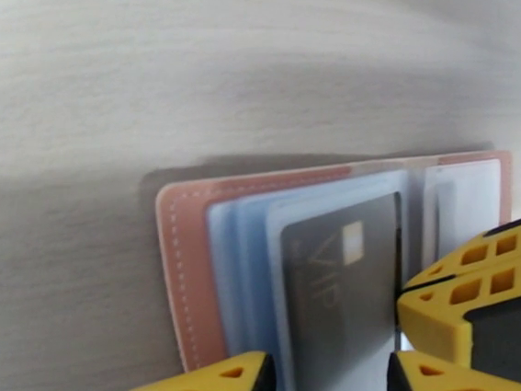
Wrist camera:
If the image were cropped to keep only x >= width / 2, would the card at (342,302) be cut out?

No.

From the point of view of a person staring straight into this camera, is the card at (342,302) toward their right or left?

Left.

